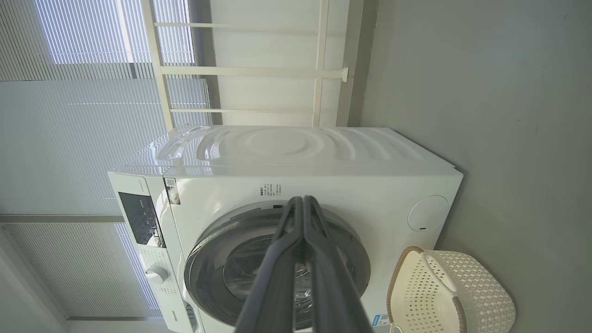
Query: I'm trying to figure out if pixel (271, 193) or pixel (138, 137) is closer to the camera. Which? Return JSON.
Result: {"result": "pixel (271, 193)"}
Query: Work out how far pixel (221, 46) is from the camera's viewpoint. Measure in m. Return JSON.
Result: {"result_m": 1.078}
Query: How much farther from the camera is pixel (418, 280) than pixel (497, 275)? Measure in m. Return JSON.
Result: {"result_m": 0.156}
Query: Say the depth of pixel (96, 183). Measure in m. Return JSON.
Result: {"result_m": 1.291}
